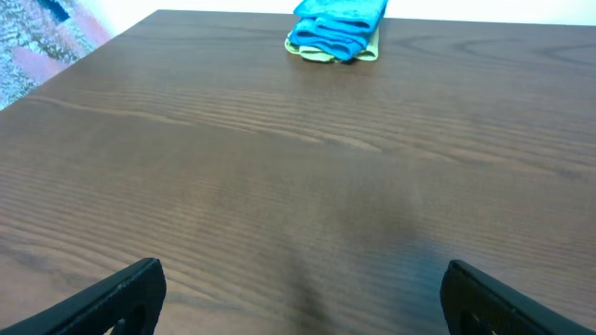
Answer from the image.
Operator: How much lateral travel brings the tool tip in line with the green cloth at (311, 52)? Reply in plain English.
Robot: Relative to the jaws, the side-to-side position of the green cloth is 1.6cm right.
Operator: What is the vertical displacement of the green cloth from the gripper axis in the gripper's own frame? Reply in plain English.
Robot: The TCP, moving up or down in the tool frame to center on the green cloth, needs to go 3.0cm up.
Operator: How much farther forward along the tool axis is the green cloth than the fingertips? Reply in plain English.
Robot: The gripper's remaining advance to be level with the green cloth is 39.5cm.
